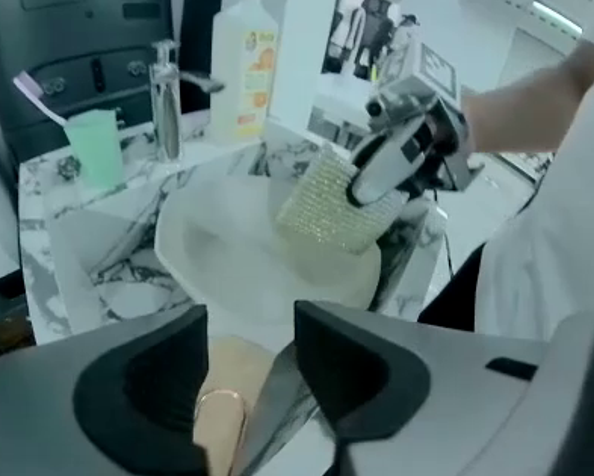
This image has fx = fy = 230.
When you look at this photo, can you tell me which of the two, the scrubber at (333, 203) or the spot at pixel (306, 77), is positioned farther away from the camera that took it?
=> the spot at pixel (306, 77)
